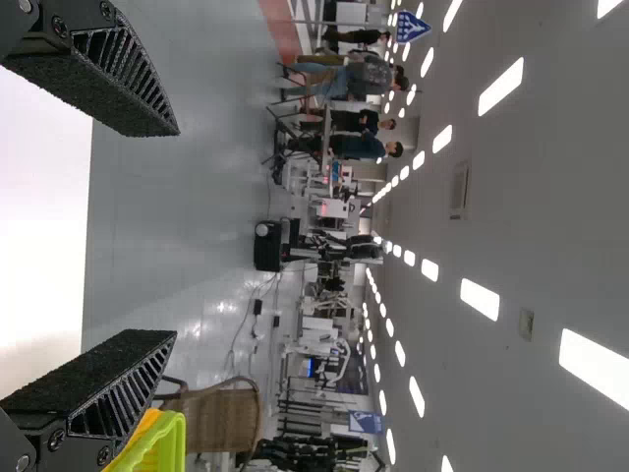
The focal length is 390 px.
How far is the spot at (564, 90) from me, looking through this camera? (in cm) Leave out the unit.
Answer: 303
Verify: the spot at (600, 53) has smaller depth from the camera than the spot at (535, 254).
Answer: yes
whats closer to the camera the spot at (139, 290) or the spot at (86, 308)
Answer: spot at (86, 308)
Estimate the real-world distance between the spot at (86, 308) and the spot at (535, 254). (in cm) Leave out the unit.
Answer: 331
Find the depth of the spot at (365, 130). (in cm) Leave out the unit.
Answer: 573
